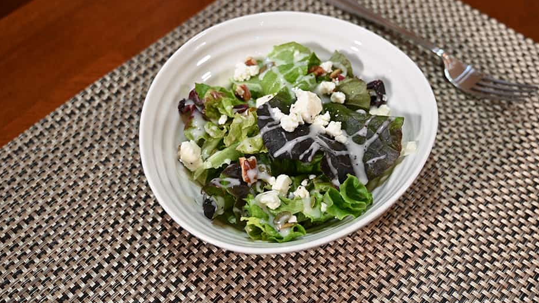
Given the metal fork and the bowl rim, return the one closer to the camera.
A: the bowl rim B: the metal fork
A
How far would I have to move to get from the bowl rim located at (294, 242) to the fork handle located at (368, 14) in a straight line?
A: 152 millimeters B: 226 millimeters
B
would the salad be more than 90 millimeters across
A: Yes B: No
A
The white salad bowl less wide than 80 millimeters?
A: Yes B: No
B
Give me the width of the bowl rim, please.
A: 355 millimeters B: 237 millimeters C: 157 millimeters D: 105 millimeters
C
